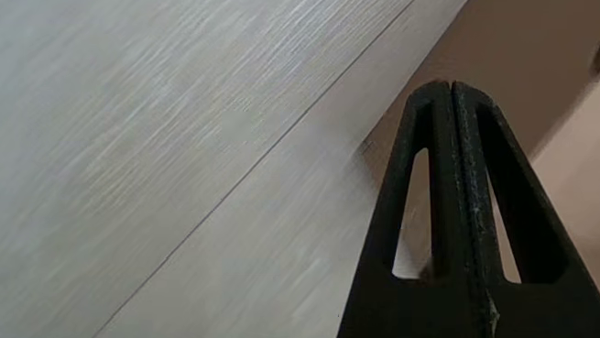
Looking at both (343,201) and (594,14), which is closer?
(594,14)

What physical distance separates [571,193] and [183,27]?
283 millimetres

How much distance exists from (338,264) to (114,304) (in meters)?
0.150

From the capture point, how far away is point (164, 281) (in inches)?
16.35

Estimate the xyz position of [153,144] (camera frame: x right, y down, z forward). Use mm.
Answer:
(-81, -15, 352)

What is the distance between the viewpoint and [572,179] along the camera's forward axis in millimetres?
395

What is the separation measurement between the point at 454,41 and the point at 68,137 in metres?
0.218

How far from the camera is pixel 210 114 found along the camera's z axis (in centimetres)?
34.5

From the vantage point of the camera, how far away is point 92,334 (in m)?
0.434

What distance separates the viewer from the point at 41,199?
363mm

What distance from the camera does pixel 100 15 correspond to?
1.000 feet

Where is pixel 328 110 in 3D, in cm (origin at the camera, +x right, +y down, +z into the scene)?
(1.8, -3.5, 35.6)

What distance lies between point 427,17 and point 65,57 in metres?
0.190

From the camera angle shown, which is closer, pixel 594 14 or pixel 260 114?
pixel 594 14

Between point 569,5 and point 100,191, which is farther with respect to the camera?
point 100,191

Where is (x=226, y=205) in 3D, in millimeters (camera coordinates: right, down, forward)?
(-44, 22, 386)

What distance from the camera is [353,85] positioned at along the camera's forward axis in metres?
0.348

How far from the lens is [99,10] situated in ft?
0.996

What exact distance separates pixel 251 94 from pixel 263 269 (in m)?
0.139

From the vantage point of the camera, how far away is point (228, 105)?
13.53 inches

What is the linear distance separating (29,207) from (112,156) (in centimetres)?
5.7
